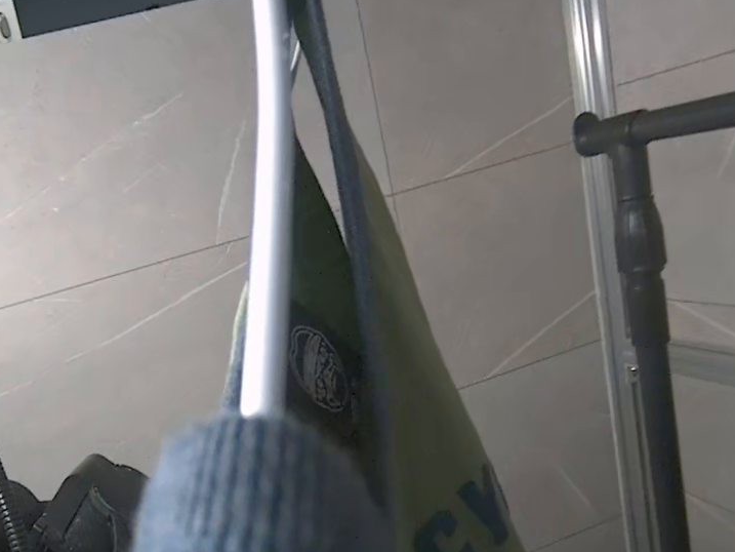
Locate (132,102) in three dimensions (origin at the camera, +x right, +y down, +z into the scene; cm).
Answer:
(-25.8, -17.2, 74.3)

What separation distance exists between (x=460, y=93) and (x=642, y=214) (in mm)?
410

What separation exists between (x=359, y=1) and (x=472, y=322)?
0.384 meters

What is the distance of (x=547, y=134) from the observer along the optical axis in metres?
0.951

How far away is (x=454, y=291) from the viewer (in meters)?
0.914

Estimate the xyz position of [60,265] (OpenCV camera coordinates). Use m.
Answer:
(-0.337, -0.011, 0.716)

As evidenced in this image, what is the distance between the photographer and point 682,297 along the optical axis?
35.80 inches

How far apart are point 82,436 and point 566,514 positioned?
68.0cm

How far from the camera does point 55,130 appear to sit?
0.712 meters

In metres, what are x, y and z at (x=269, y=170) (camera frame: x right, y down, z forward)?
(-0.013, -0.012, 0.089)

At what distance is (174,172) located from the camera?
2.504ft

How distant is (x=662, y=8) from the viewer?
849 millimetres

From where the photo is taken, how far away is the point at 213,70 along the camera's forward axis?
30.60 inches

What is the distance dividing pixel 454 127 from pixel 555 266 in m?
0.222

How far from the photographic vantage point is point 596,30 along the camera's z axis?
0.924 meters

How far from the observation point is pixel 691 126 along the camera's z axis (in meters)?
0.477

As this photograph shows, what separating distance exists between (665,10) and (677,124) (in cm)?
41.6
